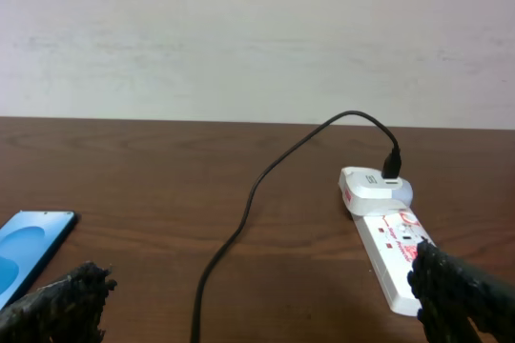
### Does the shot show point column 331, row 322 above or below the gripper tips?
Below.

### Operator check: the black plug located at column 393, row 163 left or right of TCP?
Right.

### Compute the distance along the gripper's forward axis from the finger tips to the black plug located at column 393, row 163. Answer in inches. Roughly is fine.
Roughly 9 inches.

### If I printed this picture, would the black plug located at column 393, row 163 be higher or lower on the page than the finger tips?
Higher.

